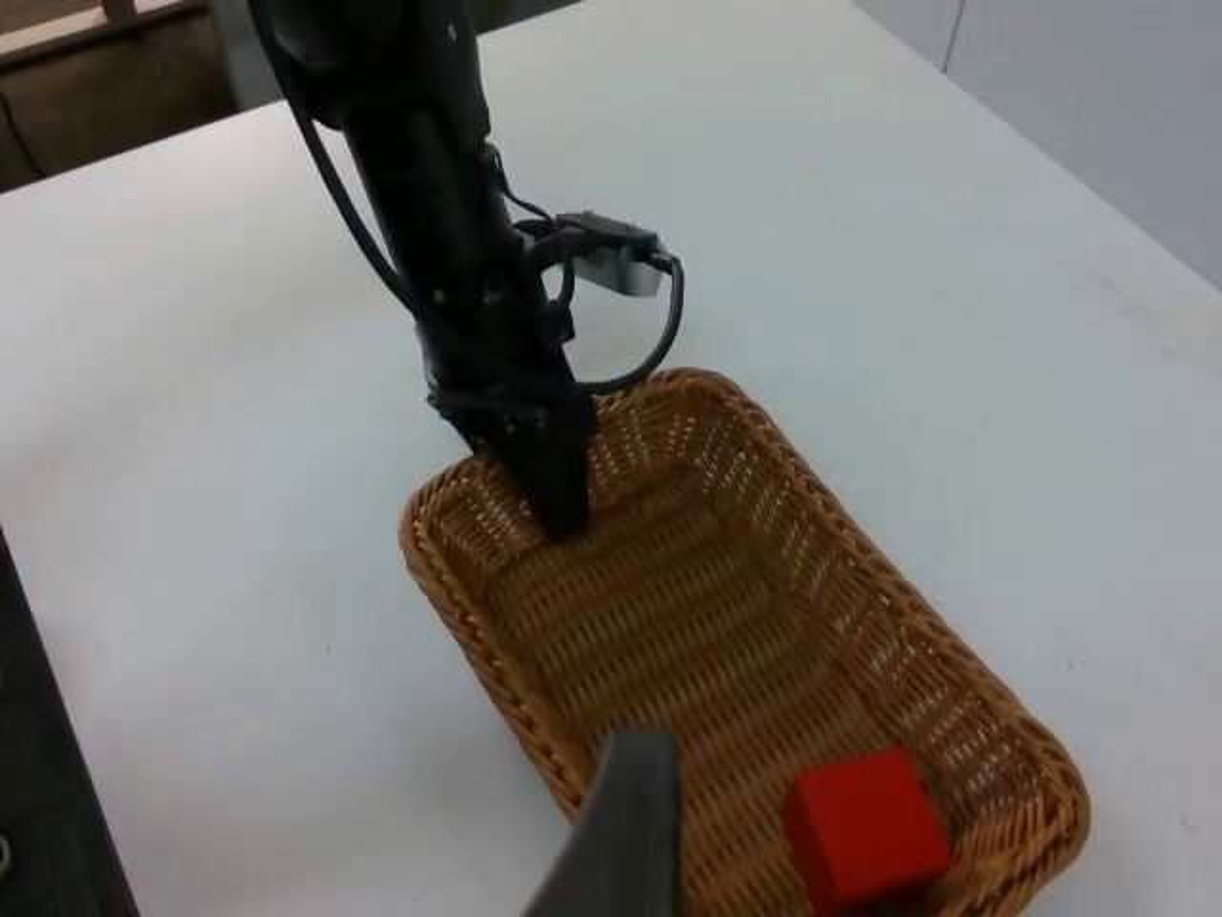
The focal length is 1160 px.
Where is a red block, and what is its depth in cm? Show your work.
Position in the image: (863, 830)
Endpoints: (793, 852), (933, 805)
Size in the image = √((933 - 793)² + (852 - 805)²) = 148 px
Physical size ≈ 6.1 cm
Distance from the camera = focal length · physical size / size in the image = 1160 · 6.1 / 148 = 47.8 cm
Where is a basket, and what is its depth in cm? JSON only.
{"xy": [722, 610], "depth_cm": 57.5}
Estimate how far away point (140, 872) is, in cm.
50.3
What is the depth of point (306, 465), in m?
0.639
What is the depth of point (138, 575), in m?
0.593
